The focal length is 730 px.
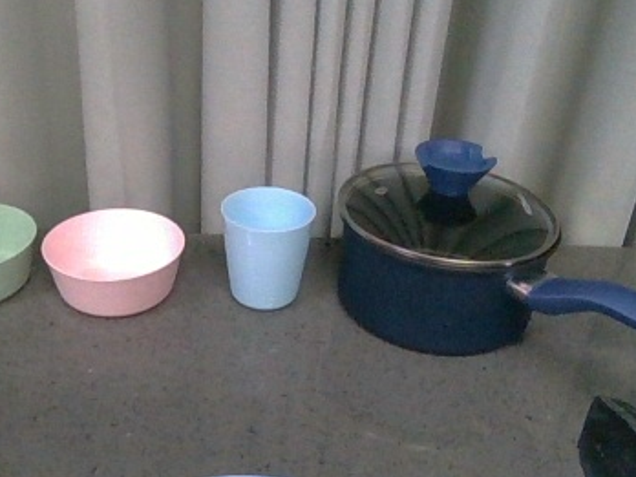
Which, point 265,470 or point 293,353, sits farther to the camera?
point 293,353

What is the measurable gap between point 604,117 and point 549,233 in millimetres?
184

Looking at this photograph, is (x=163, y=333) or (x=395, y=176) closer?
(x=163, y=333)

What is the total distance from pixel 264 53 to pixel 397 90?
118mm

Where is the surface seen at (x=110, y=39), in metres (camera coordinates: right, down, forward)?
(-0.169, -0.163, 0.580)

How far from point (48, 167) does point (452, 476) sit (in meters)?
0.457

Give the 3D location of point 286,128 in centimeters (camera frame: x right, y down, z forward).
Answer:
(-2.9, -9.6, 64.5)

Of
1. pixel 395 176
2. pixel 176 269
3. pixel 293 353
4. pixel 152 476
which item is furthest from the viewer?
pixel 395 176

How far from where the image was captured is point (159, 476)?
1.423ft

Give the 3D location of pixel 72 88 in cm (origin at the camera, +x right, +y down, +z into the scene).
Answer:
(-22.1, -13.6, 63.5)

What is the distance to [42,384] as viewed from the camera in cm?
49.1

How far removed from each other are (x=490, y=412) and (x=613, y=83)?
32.9 centimetres

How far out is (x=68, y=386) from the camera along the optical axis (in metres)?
0.494

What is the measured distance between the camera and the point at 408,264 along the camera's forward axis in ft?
1.728

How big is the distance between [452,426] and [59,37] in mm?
451

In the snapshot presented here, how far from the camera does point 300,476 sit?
1.466ft

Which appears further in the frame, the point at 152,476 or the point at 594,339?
the point at 594,339

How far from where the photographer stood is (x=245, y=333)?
56.6 centimetres

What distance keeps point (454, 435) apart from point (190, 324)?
21.3 cm

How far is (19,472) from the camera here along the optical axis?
422 millimetres

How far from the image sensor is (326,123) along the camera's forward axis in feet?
2.113

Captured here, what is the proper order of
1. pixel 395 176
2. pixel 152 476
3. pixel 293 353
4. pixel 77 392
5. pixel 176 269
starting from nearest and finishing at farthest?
pixel 152 476 → pixel 77 392 → pixel 293 353 → pixel 176 269 → pixel 395 176

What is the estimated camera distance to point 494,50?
0.655 m
